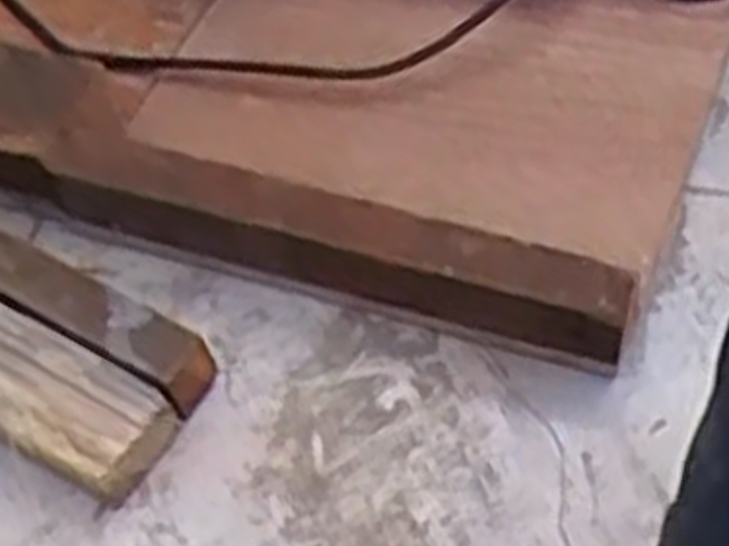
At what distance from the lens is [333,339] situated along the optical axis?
0.768m

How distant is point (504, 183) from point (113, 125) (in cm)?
21.4

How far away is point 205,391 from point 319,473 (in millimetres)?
70

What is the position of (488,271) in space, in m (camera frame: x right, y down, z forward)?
(0.060, -0.001, 0.719)

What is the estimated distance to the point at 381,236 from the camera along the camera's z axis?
2.462ft

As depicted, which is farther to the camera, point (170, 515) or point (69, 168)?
point (69, 168)

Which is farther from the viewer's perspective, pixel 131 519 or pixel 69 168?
pixel 69 168

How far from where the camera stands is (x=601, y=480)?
0.700 m

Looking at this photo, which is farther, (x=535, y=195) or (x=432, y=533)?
(x=535, y=195)

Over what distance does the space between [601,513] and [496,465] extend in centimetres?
5.5

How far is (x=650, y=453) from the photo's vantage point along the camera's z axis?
706 mm

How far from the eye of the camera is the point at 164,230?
78.9 centimetres

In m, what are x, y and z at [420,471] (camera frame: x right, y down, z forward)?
(0.027, 0.094, 0.716)

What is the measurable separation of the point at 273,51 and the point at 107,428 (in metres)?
0.264

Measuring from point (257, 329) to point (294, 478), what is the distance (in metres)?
0.089

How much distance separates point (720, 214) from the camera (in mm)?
782

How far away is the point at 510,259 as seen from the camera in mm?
728

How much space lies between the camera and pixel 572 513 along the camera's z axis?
0.693 m

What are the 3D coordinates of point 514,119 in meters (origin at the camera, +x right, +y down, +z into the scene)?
(0.083, -0.085, 0.819)

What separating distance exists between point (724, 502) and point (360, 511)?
27.1 centimetres

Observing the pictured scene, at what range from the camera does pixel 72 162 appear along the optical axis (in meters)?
0.798
